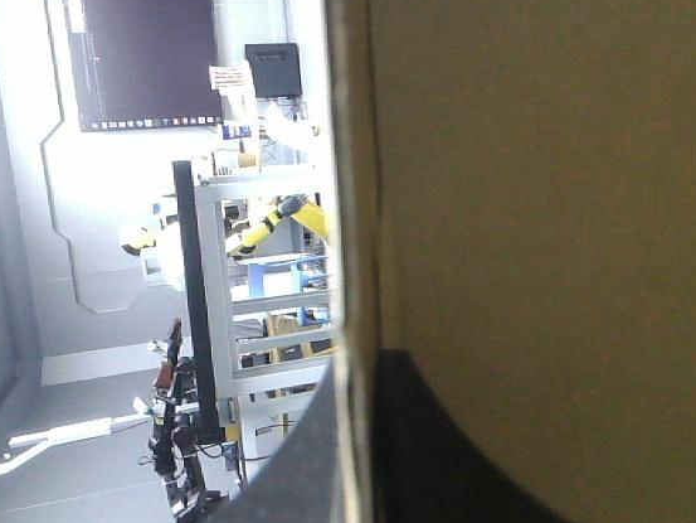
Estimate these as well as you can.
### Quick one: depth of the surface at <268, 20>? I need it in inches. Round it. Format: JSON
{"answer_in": 211}

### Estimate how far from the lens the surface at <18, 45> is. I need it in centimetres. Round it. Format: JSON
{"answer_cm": 518}

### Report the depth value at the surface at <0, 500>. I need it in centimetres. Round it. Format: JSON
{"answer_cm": 423}

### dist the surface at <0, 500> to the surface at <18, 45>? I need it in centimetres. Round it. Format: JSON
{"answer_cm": 349}

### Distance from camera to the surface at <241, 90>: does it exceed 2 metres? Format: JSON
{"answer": true}

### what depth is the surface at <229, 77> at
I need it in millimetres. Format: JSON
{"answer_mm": 3613}

